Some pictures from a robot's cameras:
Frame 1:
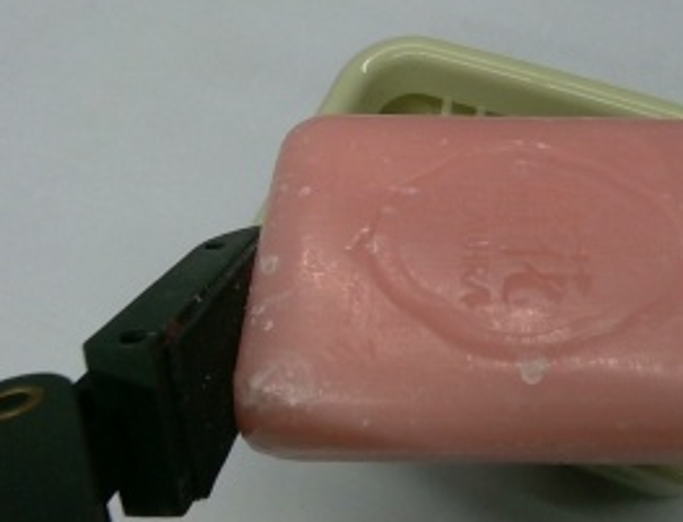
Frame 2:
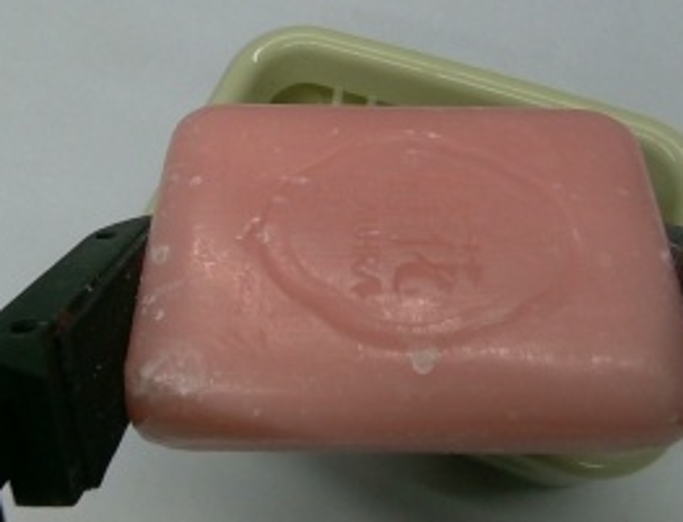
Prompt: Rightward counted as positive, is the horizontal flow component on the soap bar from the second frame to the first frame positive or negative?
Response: positive

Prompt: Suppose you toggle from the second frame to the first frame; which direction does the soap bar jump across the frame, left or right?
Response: right

